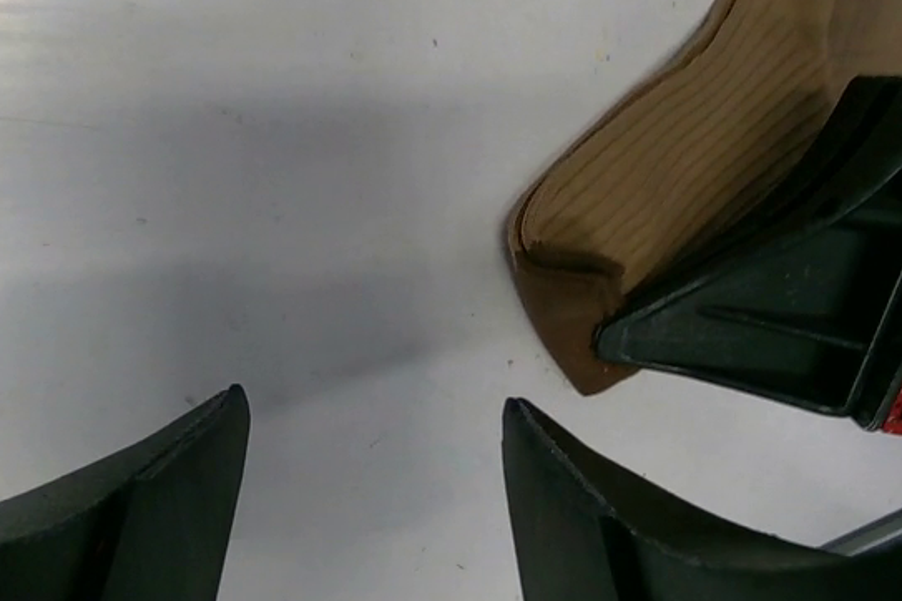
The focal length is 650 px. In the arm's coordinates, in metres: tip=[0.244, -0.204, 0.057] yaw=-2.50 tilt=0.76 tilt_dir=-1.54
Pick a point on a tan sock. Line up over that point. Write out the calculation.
Tan sock: pixel (818, 10)
Where the gripper would land: (302, 351)
Error right in the image ≈ 0.199 m
Error up in the image ≈ 0.107 m
Image right, in the arm's axes = (cos(yaw), sin(yaw)) = (cos(-2.50), sin(-2.50)) = (-0.801, -0.598)
Image up, in the arm's axes = (-sin(yaw), cos(yaw)) = (0.598, -0.801)
Move = error right × image right + error up × image up = 0.199 × (-0.801, -0.598) + 0.107 × (0.598, -0.801) = (-0.095, -0.205) m
Target = tip + move = (0.244, -0.204) + (-0.095, -0.205) = (0.149, -0.409) m
Distance to move = √((-0.095)² + (-0.205)²) = 0.226 m
Already lined up (within 0.02 m)? 0.226 ≥ 0.02, so no
